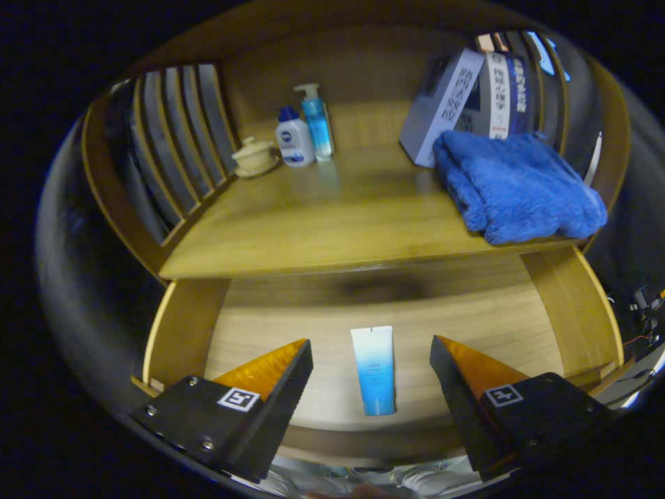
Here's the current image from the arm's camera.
Looking at this photo, is the blue pump bottle at pixel column 316, row 123 farther from the camera than the countertop at pixel column 312, row 229?
Answer: Yes.
I'd like to know which is nearer the camera: the small lidded cup at pixel column 254, row 156 or the folded blue towel at pixel column 520, row 187.
Answer: I'd say the folded blue towel.
What's the depth of the blue cap at pixel column 289, row 114 in this frame? No need to be exact.
Answer: That's 13 in.
Which has more distance from the camera: the point at column 417, row 152 or the point at column 356, row 405?
Answer: The farther one is the point at column 417, row 152.
